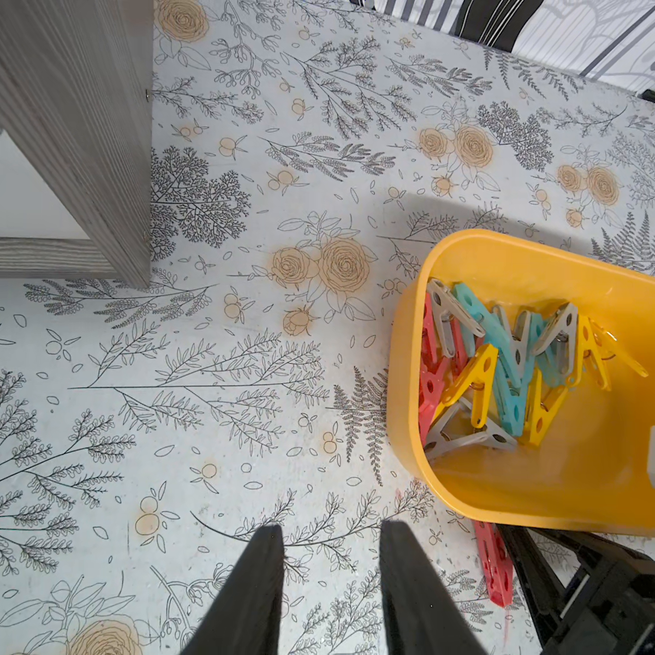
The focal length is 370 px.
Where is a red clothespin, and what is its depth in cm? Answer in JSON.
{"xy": [496, 563], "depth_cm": 24.7}
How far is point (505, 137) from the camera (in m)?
0.348
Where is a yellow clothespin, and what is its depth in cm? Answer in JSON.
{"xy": [475, 378], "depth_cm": 25.8}
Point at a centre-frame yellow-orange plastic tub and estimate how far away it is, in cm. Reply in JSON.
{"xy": [577, 483], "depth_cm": 28.4}
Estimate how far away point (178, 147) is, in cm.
26.4
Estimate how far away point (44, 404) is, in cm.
21.4
